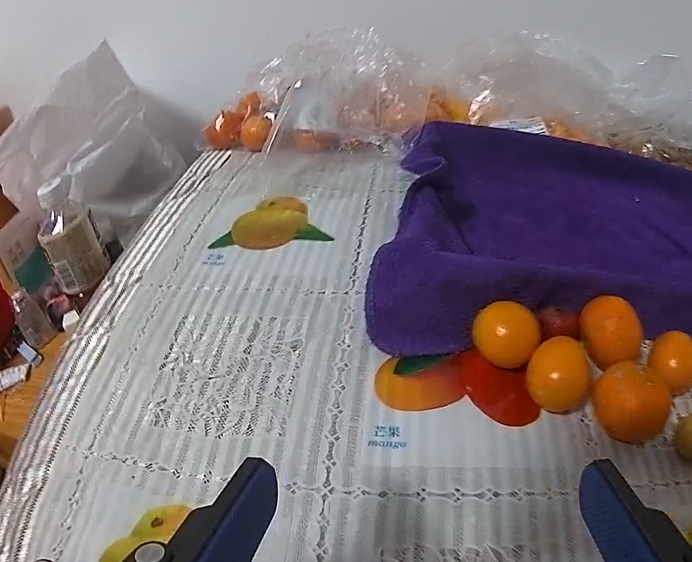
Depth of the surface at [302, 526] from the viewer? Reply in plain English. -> The estimated depth of the surface at [302, 526] from the camera is 154 millimetres.
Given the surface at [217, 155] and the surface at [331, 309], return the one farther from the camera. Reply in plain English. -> Comparing how far the surface at [217, 155] and the surface at [331, 309] are from the camera, the farther is the surface at [217, 155].
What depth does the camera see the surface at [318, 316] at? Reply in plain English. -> From where the picture was taken, the surface at [318, 316] is about 243 millimetres away.
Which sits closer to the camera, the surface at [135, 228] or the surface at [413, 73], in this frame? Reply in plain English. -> Looking at the surface at [135, 228] and the surface at [413, 73], the camera sits closer to the surface at [413, 73].
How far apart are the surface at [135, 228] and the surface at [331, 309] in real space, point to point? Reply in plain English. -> As the crow flies, the surface at [135, 228] to the surface at [331, 309] is 343 millimetres.
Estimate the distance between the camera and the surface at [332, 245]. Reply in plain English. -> The depth of the surface at [332, 245] is 292 millimetres.
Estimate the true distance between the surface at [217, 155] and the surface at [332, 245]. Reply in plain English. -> The 3D distance between the surface at [217, 155] and the surface at [332, 245] comes to 207 millimetres.
